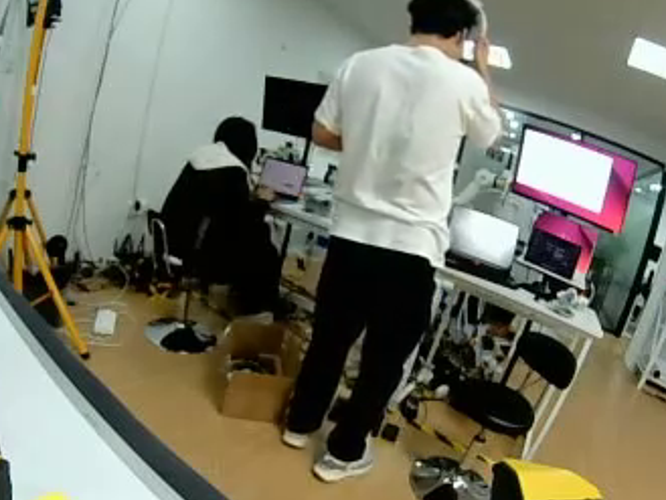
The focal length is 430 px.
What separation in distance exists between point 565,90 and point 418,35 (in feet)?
13.820

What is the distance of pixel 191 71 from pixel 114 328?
6.734 feet

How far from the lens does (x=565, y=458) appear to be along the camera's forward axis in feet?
6.119

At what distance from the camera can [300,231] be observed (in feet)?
13.745

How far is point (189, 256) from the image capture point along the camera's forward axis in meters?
1.848

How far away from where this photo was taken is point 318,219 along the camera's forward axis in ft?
6.717

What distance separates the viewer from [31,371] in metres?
0.395

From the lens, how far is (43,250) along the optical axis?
70.17 inches

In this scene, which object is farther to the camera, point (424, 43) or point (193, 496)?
point (424, 43)

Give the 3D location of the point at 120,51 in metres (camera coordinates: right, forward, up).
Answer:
(-1.349, 2.384, 1.372)

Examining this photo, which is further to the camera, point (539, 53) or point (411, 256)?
point (539, 53)

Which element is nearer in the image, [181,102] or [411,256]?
[411,256]

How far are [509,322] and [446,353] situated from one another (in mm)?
1173

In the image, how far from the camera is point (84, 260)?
2566mm

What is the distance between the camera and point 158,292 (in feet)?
7.987

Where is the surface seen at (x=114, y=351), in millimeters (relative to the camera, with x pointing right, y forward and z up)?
(-1005, 1753, -467)

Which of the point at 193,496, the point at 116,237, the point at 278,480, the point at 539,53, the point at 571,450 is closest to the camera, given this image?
the point at 193,496

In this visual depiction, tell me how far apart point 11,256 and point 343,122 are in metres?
1.955

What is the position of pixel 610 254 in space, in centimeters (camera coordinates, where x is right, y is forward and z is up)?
(366.5, 473.4, 2.6)

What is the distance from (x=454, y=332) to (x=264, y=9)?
3.082 meters

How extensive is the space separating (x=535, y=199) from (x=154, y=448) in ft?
6.620

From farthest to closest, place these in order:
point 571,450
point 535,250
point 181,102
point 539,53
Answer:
point 539,53
point 181,102
point 571,450
point 535,250

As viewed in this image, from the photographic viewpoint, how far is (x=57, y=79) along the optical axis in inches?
81.29
